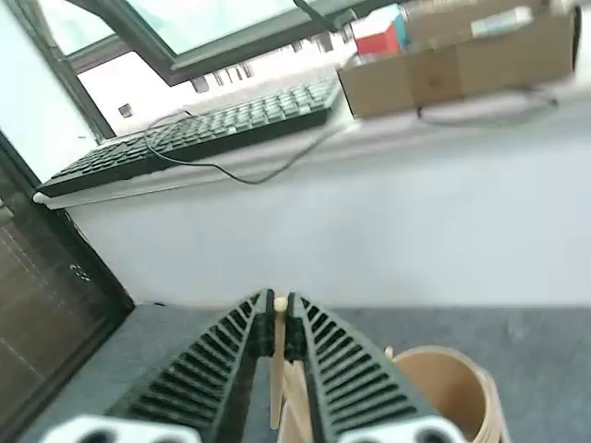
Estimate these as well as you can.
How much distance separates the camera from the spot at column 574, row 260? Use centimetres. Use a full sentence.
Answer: Seen from the camera, the spot at column 574, row 260 lies at a depth of 43.6 centimetres.
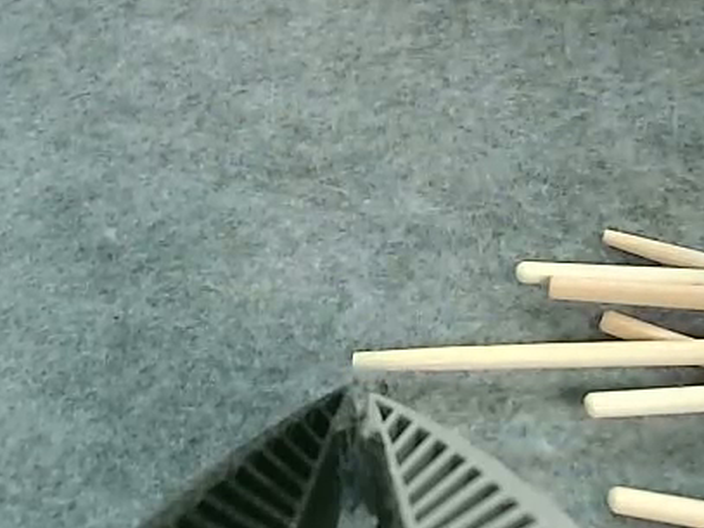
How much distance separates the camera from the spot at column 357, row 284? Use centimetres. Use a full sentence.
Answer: Seen from the camera, the spot at column 357, row 284 lies at a depth of 20.3 centimetres.
